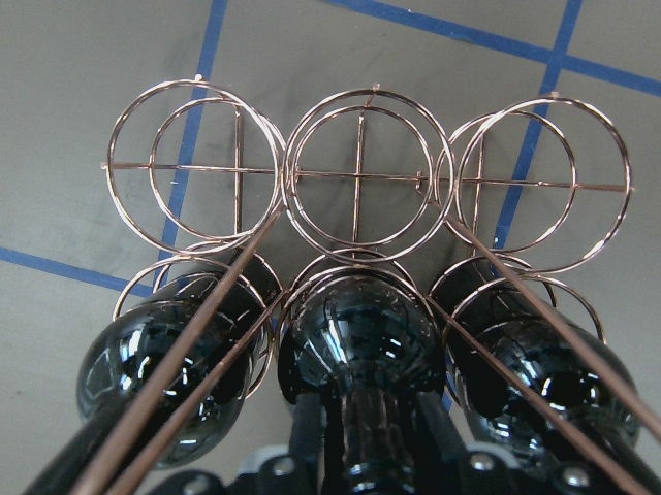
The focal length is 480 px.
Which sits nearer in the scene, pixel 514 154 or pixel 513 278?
pixel 513 278

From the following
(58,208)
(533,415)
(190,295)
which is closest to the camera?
(533,415)

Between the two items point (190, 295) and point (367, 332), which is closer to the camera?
point (367, 332)

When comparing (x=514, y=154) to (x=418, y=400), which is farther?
(x=514, y=154)

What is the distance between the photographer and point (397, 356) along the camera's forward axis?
0.185 metres

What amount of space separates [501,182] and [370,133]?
10.1 centimetres

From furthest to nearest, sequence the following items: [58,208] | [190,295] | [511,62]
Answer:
[58,208], [511,62], [190,295]

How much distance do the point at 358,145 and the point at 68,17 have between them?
224mm

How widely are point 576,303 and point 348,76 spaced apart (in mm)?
238

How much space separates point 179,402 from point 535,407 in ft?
0.446

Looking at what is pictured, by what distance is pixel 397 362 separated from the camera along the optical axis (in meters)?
0.182

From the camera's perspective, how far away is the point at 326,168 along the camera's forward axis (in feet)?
1.141

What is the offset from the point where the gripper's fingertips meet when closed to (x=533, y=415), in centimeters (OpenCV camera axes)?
(6.7, 0.7, 2.8)

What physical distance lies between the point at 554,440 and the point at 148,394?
12.5 cm

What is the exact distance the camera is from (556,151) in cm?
34.4

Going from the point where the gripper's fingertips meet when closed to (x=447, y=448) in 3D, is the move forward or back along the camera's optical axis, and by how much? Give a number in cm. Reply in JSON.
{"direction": "back", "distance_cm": 3.5}

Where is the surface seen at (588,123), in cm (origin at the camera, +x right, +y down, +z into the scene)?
(18.0, -8.7, 34.0)

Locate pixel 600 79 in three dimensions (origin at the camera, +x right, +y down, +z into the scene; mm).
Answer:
(186, -116, 334)

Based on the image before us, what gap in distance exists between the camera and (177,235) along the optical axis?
358 mm

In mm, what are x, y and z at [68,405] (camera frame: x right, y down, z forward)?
(-215, 130, 382)

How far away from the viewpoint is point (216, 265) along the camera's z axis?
271 mm

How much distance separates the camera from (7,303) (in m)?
0.369

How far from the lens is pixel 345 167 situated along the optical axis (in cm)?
34.7

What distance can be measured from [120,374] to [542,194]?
299mm

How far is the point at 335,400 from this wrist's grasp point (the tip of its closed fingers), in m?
0.013

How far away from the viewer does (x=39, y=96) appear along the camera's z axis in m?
0.344

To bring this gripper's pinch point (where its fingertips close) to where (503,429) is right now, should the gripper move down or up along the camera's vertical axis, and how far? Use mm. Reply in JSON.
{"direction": "down", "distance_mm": 19}
